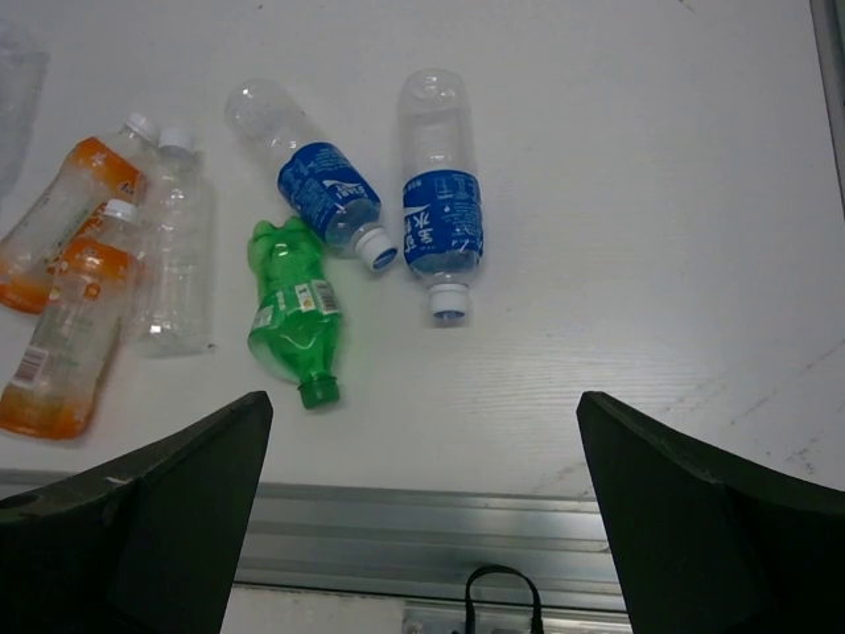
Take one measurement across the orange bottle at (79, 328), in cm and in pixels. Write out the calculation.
Real size ≈ 21.1 cm
Opposite edges: (34, 434), (133, 206)
Size in the image = √((133 - 34)² + (434 - 206)²) = 249 px
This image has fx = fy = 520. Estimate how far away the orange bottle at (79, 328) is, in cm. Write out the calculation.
Distance from the camera = focal length × real size / size in the image = 520 × 21.1 / 249 = 44.1 cm
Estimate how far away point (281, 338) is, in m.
0.40
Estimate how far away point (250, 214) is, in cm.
49.2
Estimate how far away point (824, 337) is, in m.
0.39
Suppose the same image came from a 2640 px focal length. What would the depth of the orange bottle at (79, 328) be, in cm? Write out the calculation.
Distance from the camera = focal length × real size / size in the image = 2640 × 21.1 / 249 = 223.7 cm
